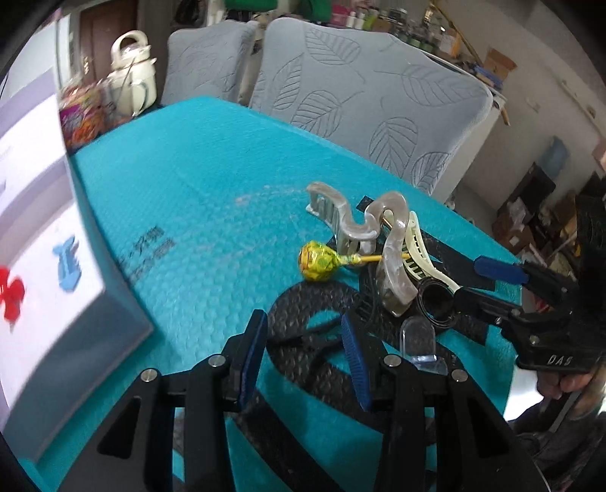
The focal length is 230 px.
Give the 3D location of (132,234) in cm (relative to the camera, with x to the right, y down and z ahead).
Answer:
(-14.5, -1.9, 16.2)

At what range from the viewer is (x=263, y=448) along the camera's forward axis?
97 millimetres

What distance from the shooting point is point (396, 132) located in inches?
12.93

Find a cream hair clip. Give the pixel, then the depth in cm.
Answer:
[417, 250], 17.4 cm

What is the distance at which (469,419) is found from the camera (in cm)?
4.3

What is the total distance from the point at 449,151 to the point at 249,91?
529 millimetres

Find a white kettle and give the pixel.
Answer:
(133, 76)

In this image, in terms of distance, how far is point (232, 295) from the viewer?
150mm

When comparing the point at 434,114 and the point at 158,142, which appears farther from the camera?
the point at 434,114

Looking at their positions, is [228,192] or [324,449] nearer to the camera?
[324,449]

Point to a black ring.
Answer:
[436, 303]

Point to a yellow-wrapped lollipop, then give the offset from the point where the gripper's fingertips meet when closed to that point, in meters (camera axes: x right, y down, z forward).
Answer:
(318, 261), offset (0.011, -0.031, 0.020)

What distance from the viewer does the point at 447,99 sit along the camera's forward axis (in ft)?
0.848

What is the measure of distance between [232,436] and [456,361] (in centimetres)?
16.9

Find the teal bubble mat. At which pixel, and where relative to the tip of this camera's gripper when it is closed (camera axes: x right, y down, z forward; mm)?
(197, 197), offset (-96, -89, 65)

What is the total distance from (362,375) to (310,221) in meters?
0.146

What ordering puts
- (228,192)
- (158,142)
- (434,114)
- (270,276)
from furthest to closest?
1. (434,114)
2. (158,142)
3. (228,192)
4. (270,276)

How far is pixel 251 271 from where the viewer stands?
162 mm

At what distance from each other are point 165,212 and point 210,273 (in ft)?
0.261

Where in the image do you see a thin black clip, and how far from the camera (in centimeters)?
[322,341], 14.2 centimeters

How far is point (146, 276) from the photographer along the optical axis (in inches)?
5.67

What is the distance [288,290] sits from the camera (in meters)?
0.159

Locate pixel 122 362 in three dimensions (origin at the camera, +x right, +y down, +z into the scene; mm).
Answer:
(-116, 69, 106)
